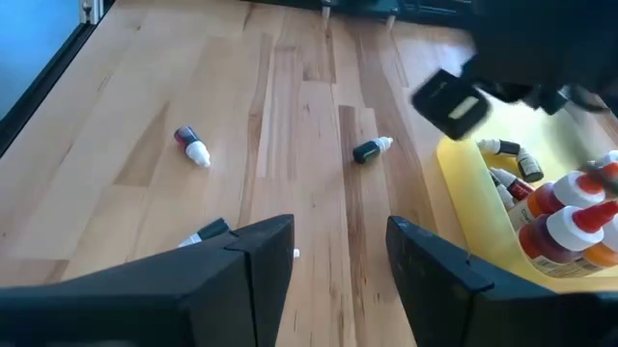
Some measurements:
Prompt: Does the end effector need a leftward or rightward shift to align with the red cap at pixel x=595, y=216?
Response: right

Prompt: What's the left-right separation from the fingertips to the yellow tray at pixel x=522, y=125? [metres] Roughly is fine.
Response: right by 0.26 m

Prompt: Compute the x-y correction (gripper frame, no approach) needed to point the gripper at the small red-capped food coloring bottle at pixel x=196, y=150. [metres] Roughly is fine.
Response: left by 0.12 m; down by 0.03 m

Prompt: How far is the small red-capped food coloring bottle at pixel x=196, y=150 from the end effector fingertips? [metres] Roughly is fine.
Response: ~0.23 m

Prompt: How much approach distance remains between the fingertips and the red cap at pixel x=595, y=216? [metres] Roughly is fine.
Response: ~0.08 m

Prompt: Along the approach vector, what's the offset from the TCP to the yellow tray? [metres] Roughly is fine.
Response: ~0.31 m

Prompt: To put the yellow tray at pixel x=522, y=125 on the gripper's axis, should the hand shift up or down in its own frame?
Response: down

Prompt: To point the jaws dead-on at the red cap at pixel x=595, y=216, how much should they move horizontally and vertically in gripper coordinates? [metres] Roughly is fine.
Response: right by 0.17 m; down by 0.04 m

